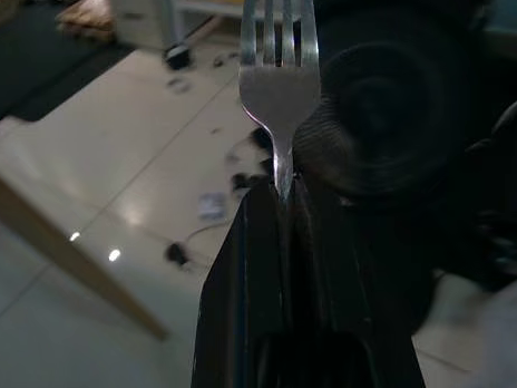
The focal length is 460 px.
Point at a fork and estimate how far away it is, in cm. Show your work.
Pixel: (279, 83)
Edge pixels: (238, 81), (318, 76)
Apparent size = sqrt((318 - 238)**2 + (81 - 76)**2) = 80 px
Actual size ~ 2.3 cm
Distance = focal length * actual size / apparent size = 460 * 2.3 / 80 = 13.2 cm
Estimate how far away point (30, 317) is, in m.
0.933
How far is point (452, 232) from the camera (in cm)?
96.7
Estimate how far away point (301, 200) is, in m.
0.090
